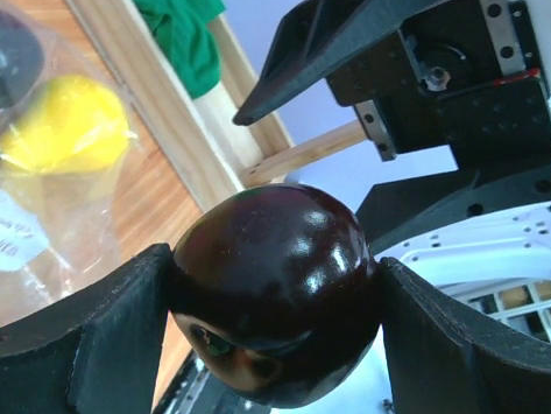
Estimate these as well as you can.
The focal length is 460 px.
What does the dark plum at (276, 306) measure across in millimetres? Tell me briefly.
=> About 55 mm.
